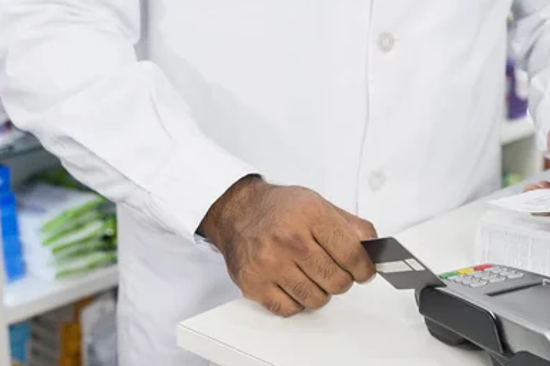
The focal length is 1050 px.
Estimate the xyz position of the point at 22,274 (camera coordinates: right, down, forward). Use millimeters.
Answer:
(-512, 185, 2153)

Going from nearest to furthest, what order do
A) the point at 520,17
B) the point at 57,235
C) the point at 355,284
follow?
the point at 355,284 < the point at 520,17 < the point at 57,235

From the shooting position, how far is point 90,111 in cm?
123

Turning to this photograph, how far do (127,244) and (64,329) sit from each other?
76 centimetres

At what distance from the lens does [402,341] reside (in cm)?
103

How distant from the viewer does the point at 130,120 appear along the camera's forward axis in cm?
123

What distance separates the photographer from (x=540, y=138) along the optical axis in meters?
1.58

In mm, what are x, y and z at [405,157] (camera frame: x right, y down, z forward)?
(184, -36, 1479)

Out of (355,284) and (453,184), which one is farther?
(453,184)

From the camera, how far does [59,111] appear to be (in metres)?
1.25

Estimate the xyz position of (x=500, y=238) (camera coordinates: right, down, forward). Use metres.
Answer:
(0.26, 0.06, 1.21)

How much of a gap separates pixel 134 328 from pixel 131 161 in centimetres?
43

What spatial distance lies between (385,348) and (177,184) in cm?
32

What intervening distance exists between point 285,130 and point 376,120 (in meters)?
0.13

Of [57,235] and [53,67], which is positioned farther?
[57,235]

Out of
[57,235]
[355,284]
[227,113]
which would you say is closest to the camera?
[355,284]

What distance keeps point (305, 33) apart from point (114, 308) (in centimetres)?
109

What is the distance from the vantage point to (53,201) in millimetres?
2164

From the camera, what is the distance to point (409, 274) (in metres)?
1.02

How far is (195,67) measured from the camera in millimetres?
1420

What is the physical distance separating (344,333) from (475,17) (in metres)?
0.64

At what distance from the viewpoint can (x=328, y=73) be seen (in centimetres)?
141
